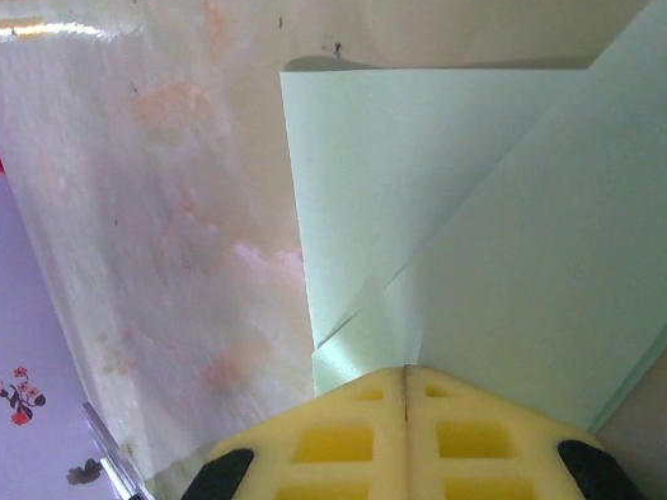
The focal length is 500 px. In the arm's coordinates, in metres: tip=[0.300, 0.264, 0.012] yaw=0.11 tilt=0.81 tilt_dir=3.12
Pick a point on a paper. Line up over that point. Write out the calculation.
Paper: at (390, 145)
Going straight down, the gripper lands at: (414, 383)
Error right in the image ≈ -0.003 m
Error up in the image ≈ 0.047 m
Image right, in the arm's axes = (cos(yaw), sin(yaw)) = (cos(0.11), sin(0.11)) = (0.994, 0.110)
Image up, in the arm's axes = (-sin(yaw), cos(yaw)) = (-0.110, 0.994)
Move = error right × image right + error up × image up = -0.003 × (0.994, 0.110) + 0.047 × (-0.110, 0.994) = (-0.008, 0.046) m
Goal = tip + move = (0.300, 0.264) + (-0.008, 0.046) = (0.292, 0.310) m
Distance to move = √((-0.008)² + 0.046²) = 0.047 m
Lined up already (within 0.02 m)? 0.047 ≥ 0.02, so no
